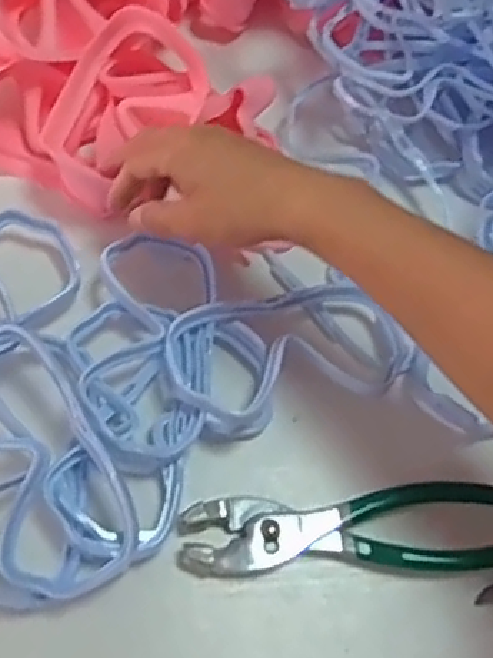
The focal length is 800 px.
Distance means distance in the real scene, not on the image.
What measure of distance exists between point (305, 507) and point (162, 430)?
9.4 centimetres

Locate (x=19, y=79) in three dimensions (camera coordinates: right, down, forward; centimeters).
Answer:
(-16.2, -17.9, 54.6)

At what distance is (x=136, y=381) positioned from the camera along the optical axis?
19.36 inches

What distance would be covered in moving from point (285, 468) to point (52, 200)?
0.802ft

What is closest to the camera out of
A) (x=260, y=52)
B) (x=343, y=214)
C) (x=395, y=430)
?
(x=343, y=214)

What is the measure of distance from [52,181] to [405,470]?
0.30 meters

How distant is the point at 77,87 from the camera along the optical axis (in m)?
0.54

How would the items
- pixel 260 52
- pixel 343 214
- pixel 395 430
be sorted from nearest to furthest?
pixel 343 214 < pixel 395 430 < pixel 260 52

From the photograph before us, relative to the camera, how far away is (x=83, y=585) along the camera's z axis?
0.42 metres

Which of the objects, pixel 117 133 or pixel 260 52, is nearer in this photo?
pixel 117 133

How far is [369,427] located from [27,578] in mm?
221

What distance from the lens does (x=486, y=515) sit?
0.49 metres

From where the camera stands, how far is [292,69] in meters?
0.64

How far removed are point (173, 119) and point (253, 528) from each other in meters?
0.27

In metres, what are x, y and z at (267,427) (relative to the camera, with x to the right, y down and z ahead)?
(0.012, 0.059, 0.507)

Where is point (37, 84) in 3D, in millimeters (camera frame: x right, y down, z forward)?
(-150, -175, 550)

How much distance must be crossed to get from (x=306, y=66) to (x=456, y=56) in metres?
0.12

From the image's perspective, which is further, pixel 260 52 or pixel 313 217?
pixel 260 52

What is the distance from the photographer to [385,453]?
0.51m

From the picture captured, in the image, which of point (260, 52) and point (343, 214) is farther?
point (260, 52)

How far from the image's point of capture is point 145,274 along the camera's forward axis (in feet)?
1.75

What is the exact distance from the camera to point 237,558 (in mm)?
463

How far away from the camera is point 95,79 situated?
0.54m
